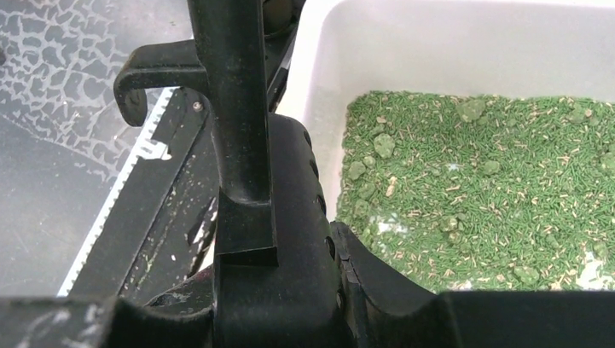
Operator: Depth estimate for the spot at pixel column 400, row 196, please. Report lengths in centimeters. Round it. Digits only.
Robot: 36
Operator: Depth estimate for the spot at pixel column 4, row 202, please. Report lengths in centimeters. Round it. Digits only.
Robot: 43
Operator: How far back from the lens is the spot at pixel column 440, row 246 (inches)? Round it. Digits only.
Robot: 14
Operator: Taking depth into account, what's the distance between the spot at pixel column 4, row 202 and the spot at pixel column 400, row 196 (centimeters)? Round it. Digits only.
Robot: 45
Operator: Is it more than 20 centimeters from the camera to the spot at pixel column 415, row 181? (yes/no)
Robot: Yes
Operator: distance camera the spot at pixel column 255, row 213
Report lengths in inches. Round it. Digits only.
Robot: 3
